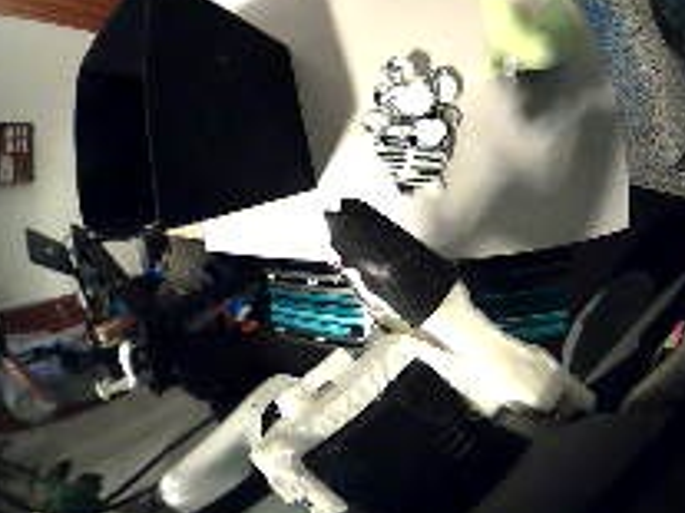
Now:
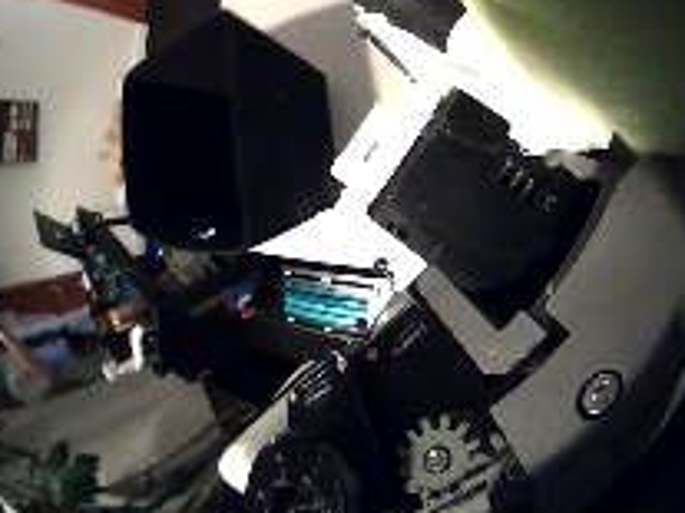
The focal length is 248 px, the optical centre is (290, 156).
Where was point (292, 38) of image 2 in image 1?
[254, 18]
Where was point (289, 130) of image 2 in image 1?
[232, 96]
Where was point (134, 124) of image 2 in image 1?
[87, 116]
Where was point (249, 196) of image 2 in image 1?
[162, 162]
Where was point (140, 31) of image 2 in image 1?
hidden
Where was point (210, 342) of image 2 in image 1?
[211, 358]
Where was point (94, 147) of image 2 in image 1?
hidden
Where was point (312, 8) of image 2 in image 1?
out of view
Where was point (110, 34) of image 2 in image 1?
hidden
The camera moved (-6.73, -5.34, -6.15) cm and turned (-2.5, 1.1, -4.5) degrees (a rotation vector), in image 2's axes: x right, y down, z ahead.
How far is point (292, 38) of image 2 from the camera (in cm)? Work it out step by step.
In image 1: (254, 18)
Lens distortion: too large to triangulate
Estimated depth ≈ 53.6 cm
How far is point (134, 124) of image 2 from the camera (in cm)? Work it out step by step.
In image 1: (87, 116)
Lens distortion: too large to triangulate
Estimated depth ≈ 40.6 cm
